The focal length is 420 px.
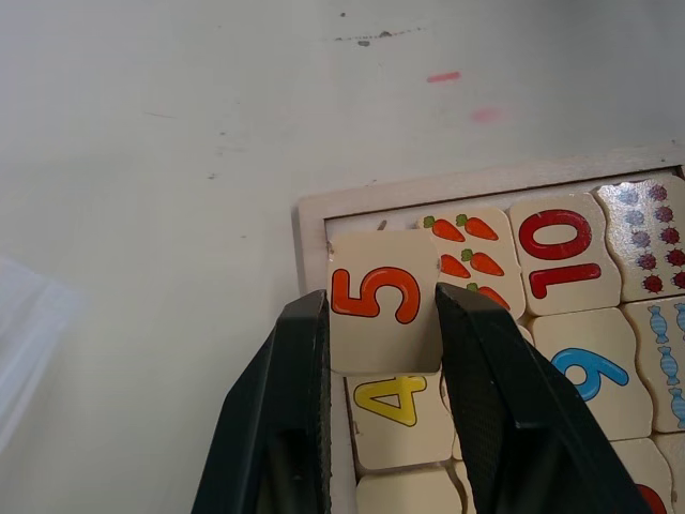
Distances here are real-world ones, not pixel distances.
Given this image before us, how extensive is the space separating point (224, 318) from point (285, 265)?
1.05 inches

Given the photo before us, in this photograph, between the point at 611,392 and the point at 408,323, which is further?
the point at 611,392

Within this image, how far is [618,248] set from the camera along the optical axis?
125mm

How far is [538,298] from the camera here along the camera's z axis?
0.124 metres

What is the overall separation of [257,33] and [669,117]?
0.147m

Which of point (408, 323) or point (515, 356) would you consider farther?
point (408, 323)

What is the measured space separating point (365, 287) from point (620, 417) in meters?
0.082

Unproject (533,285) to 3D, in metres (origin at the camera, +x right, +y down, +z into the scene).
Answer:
(0.057, 0.008, 0.125)

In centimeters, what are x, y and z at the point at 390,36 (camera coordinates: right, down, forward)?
(1.7, -8.1, 15.4)

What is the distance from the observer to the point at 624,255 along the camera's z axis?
0.124m

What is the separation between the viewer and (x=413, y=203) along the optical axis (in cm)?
13.7

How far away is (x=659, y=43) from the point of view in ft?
0.468

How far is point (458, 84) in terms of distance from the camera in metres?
0.147

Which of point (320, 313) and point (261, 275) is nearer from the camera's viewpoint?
point (320, 313)

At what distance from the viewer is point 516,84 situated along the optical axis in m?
0.145

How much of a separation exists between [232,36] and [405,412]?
14.8 cm

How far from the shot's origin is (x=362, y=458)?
11.9cm

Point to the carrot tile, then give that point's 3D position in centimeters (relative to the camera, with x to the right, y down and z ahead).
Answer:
(471,252), at (3.9, -0.2, 12.9)
